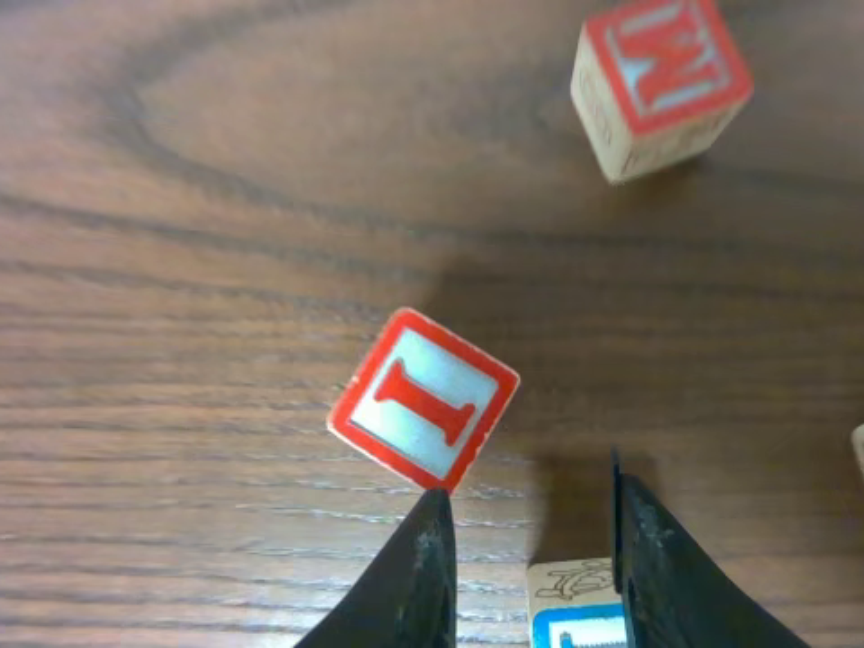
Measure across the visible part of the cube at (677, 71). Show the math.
True span ~ 3.9 cm
Edge pixels: (579, 111), (734, 49)
Span in the image = sqrt((734 - 579)**2 + (111 - 49)**2) = 167 px
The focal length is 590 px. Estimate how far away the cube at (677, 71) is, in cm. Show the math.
Distance from the camera = focal length * true span / span in the image = 590 * 3.9 / 167 = 13.8 cm
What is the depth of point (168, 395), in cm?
14.6
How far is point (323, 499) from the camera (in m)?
0.143
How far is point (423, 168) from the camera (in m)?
0.156
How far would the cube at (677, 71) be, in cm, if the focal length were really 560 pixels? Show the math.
Distance from the camera = focal length * true span / span in the image = 560 * 3.9 / 167 = 13.1 cm
